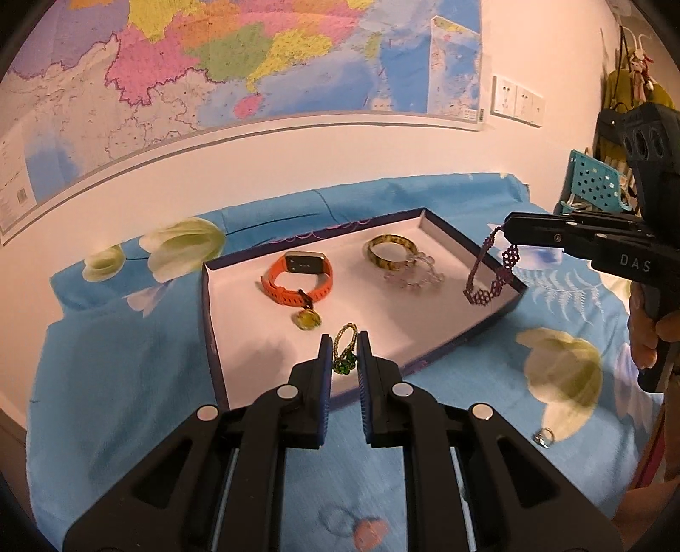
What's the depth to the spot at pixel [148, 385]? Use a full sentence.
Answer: The spot at pixel [148, 385] is at a depth of 6.6 in.
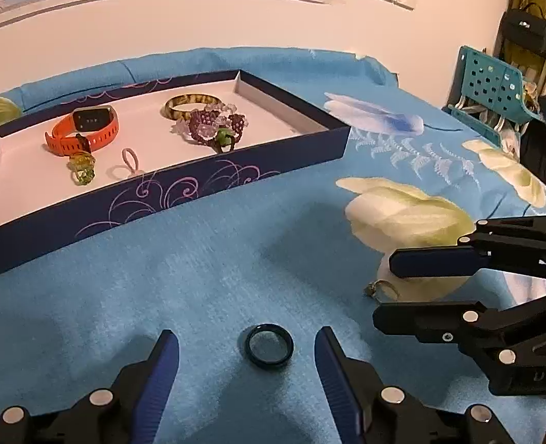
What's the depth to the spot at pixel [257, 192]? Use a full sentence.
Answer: The spot at pixel [257, 192] is at a depth of 8.8 in.
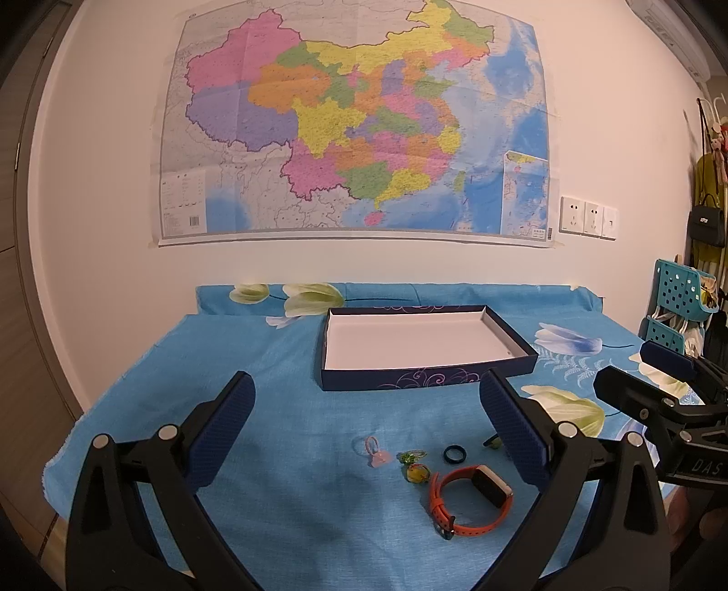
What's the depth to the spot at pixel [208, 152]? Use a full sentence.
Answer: The spot at pixel [208, 152] is at a depth of 18.6 in.
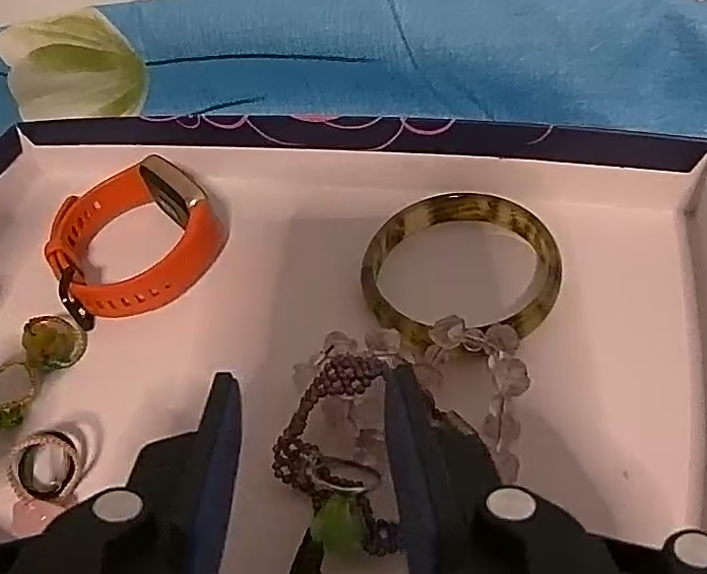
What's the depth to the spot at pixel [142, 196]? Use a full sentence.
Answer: The spot at pixel [142, 196] is at a depth of 9.5 in.
